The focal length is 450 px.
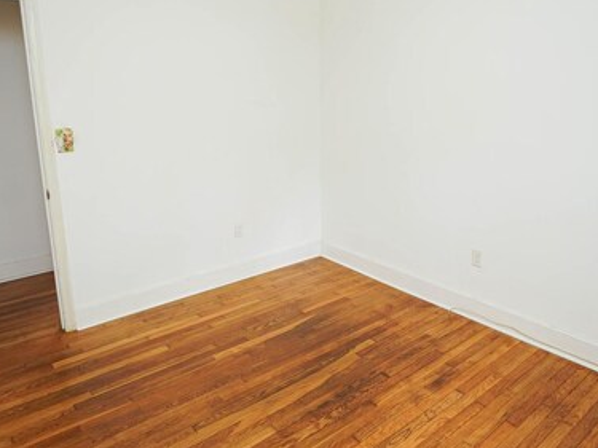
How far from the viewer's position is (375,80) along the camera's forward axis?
3447mm

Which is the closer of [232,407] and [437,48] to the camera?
[232,407]

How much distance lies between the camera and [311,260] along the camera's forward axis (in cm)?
427

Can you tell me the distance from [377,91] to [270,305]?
6.07ft

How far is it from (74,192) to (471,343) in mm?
2716

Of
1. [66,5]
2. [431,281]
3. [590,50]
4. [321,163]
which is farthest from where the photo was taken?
[321,163]

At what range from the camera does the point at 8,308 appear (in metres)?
3.47

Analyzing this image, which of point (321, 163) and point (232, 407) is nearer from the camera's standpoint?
point (232, 407)

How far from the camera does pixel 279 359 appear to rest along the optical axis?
280 cm

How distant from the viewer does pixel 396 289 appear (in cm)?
364

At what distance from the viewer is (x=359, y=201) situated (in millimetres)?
3879

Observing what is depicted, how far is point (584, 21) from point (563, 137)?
2.06ft

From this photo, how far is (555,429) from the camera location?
2.18m

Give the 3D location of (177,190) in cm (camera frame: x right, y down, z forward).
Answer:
(-90, -26, 338)

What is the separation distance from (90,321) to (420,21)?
3078 millimetres

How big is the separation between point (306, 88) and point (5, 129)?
2507mm

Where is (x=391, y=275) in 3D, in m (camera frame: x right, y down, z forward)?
(0.76, 0.40, 3.69)

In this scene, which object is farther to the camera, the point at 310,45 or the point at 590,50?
the point at 310,45

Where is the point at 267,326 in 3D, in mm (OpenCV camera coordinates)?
(-211, 682, 3162)

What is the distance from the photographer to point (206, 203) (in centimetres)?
356

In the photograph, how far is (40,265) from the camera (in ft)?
13.4

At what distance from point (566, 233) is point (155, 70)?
284cm

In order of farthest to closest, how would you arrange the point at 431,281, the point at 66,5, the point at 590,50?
the point at 431,281 > the point at 66,5 > the point at 590,50
